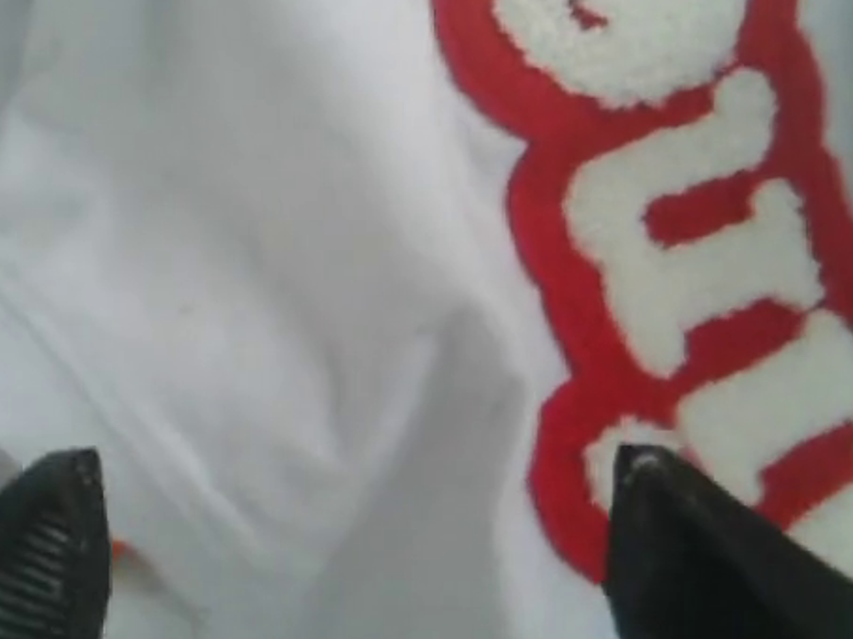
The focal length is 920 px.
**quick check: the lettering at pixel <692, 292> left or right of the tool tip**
Looks like right.

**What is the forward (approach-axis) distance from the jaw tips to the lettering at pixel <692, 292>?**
Roughly 6.9 centimetres.

